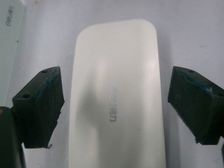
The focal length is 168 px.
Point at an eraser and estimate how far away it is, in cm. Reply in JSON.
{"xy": [117, 108], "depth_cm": 11.0}
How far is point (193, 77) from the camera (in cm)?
8.9
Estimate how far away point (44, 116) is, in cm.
8.1
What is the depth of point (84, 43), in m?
0.128
